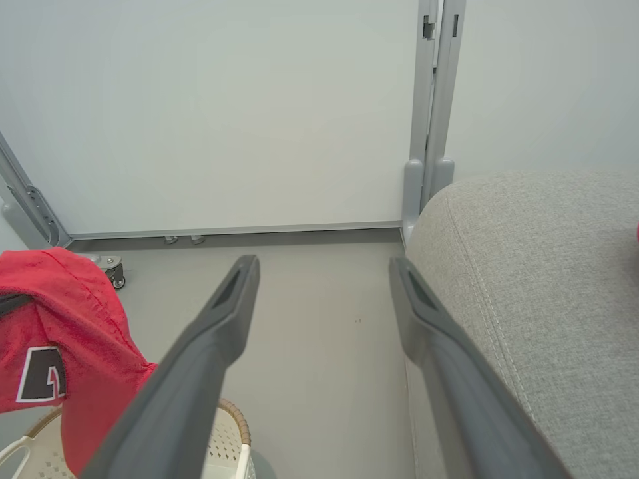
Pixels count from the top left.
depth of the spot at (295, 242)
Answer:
It's about 90.7 centimetres away.
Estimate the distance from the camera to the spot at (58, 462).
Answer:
It's roughly 40.2 centimetres from the lens.
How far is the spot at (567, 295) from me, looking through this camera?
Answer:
Roughly 24.0 centimetres from the viewpoint.
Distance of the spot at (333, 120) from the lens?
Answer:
Estimated at 67.5 centimetres.
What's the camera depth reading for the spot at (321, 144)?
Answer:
Around 70.6 centimetres.
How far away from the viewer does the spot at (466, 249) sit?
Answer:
Estimated at 32.4 centimetres.
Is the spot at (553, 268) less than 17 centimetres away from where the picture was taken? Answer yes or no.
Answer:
no
